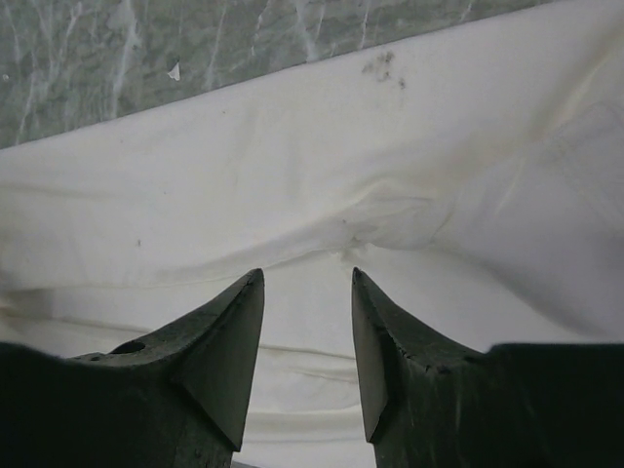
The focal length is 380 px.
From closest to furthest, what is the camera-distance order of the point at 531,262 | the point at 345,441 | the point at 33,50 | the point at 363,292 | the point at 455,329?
the point at 363,292
the point at 531,262
the point at 455,329
the point at 345,441
the point at 33,50

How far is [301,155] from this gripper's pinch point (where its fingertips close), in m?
0.09

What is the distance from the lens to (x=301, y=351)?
0.791ft

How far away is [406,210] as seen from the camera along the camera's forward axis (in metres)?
0.19

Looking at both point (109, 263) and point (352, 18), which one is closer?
point (352, 18)

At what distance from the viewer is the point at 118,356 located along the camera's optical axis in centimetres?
6.9

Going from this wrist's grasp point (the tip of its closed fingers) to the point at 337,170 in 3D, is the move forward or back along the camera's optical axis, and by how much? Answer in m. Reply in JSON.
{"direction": "forward", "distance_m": 0.055}

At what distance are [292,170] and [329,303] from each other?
0.264 ft

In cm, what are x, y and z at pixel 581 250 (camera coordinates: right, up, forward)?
(11.5, -0.8, 16.7)

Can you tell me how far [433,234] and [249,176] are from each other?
111 millimetres

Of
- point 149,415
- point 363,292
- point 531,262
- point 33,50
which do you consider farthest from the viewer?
point 33,50

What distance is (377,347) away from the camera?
8.2cm

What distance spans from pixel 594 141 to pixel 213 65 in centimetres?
19.8

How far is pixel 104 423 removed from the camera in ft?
0.16

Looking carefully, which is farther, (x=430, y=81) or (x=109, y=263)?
(x=109, y=263)

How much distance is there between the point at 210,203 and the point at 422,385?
21.8 centimetres

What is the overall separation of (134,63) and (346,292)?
0.20m

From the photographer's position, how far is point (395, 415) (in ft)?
0.21

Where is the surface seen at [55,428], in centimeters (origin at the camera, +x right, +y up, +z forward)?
(-2.8, -2.1, 4.0)

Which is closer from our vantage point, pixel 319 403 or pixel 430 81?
pixel 430 81

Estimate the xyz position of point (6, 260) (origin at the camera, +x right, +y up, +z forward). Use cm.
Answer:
(-30.0, -2.7, 36.2)

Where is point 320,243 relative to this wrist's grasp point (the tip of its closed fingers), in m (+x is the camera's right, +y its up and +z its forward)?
(0.006, 0.012, 0.069)

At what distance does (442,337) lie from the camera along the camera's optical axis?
0.279ft

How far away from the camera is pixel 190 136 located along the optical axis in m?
0.24

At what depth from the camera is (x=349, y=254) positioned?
0.700ft

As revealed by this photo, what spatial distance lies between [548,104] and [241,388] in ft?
0.53

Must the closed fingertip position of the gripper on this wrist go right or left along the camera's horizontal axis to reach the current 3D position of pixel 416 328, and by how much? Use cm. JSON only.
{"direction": "right", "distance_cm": 2.8}
